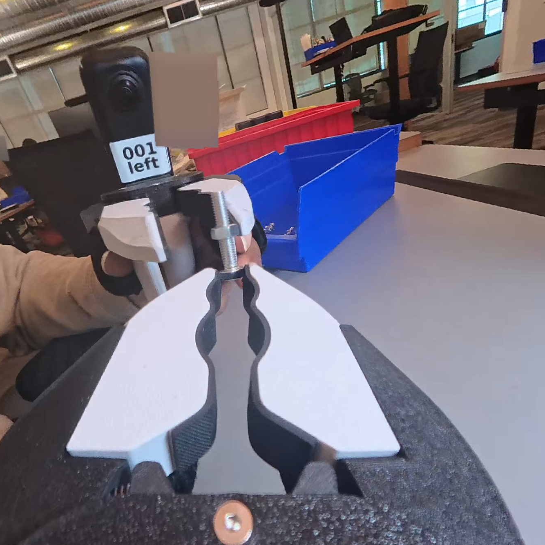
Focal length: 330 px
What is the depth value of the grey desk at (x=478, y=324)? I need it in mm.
268 mm.
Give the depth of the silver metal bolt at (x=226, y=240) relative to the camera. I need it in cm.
It's about 13.1 cm away.
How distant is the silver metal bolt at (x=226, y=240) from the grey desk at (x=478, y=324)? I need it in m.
About 0.225 m, straight-line.
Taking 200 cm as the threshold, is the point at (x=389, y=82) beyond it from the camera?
yes
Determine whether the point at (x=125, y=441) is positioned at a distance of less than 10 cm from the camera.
yes
